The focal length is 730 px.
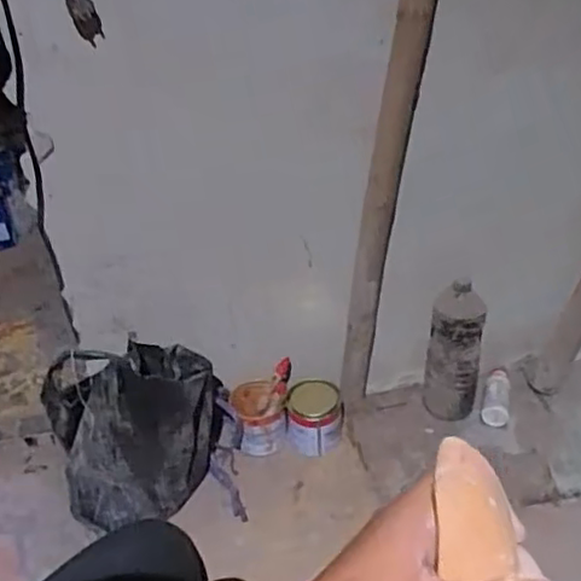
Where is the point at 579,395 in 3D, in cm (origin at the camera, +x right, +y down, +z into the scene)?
(57.5, 20.9, 145.5)

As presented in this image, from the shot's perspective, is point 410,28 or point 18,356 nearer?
point 410,28

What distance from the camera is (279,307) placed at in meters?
1.360

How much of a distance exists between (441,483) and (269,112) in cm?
87.7

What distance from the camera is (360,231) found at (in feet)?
4.126

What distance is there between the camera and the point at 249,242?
4.208 ft

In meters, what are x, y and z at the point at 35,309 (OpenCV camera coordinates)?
(-0.625, 0.047, 1.770)

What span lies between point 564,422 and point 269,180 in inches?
29.47

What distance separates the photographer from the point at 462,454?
0.326 meters

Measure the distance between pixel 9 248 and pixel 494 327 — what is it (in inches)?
51.51

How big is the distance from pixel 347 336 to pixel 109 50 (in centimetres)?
65.5

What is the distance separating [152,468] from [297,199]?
511mm

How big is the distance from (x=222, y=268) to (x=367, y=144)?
34.8 cm

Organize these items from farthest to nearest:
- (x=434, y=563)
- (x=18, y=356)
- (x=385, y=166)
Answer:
(x=18, y=356)
(x=385, y=166)
(x=434, y=563)

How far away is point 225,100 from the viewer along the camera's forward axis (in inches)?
43.80

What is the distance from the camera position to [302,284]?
52.45 inches

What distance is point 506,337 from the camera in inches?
59.41

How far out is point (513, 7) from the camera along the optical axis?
1203 mm

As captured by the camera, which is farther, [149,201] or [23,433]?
[23,433]

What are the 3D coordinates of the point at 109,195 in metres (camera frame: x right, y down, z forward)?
(-0.296, -0.156, 1.185)

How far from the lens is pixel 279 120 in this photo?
3.701ft

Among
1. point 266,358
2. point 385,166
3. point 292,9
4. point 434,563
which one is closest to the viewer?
point 434,563

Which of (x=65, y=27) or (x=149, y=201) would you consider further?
(x=149, y=201)
